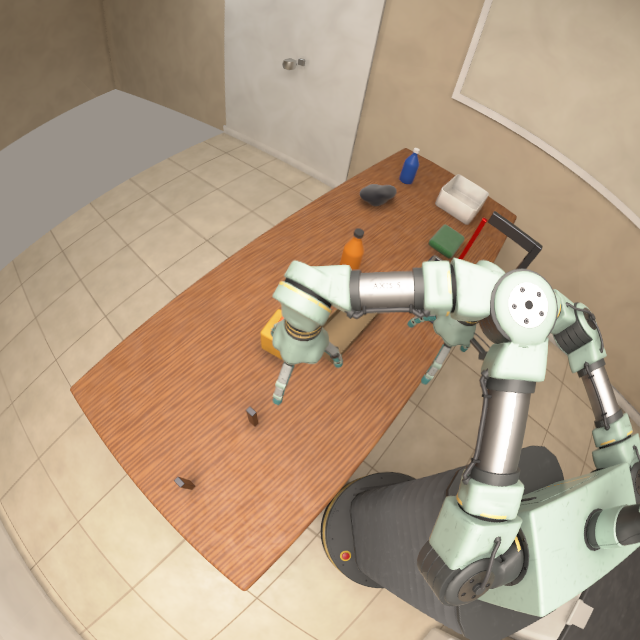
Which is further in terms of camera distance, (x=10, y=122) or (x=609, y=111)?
(x=10, y=122)

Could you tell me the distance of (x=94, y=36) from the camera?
2.961 meters

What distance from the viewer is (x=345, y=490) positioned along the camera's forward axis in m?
1.290

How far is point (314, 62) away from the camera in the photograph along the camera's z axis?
195.5 cm

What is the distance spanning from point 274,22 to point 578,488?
308.7 cm

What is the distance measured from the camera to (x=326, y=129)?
7.716 ft

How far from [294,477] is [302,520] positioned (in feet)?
0.392

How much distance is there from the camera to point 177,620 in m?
1.022

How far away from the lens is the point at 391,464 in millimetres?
1603

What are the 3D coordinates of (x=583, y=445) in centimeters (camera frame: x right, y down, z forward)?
(189.9, 90.4, 173.3)

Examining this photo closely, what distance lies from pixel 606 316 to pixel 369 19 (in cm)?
255.4

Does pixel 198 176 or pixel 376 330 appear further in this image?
pixel 198 176

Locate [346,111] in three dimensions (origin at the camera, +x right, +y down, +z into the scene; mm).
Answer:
(197, -1552, 2123)

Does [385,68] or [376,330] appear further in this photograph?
[385,68]

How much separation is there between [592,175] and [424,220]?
1122 millimetres

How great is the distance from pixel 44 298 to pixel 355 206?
2.238m

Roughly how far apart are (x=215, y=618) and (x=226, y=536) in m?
0.983

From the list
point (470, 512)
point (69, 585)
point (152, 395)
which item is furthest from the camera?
point (69, 585)

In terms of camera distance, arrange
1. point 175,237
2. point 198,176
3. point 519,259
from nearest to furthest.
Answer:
1. point 519,259
2. point 175,237
3. point 198,176

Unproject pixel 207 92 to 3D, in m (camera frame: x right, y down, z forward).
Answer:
(-1.226, -2.480, 2.872)

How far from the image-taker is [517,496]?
12.39 inches

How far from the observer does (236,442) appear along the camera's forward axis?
83.5 cm

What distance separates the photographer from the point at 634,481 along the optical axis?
1.220ft
